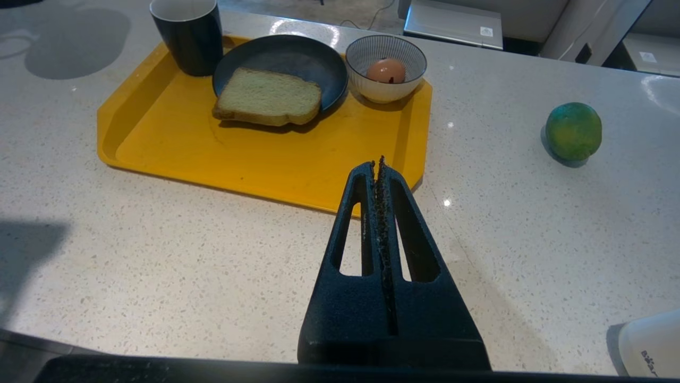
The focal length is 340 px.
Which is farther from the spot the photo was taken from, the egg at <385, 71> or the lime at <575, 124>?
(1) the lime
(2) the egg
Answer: 2
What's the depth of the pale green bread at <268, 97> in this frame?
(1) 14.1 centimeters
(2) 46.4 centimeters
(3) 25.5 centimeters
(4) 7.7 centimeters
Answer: 2
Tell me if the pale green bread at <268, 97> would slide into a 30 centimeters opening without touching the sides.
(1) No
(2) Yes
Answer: 2
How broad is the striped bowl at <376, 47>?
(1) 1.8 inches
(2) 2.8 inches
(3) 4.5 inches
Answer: 3
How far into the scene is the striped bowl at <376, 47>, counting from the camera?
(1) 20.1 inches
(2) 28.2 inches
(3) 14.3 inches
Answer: 1
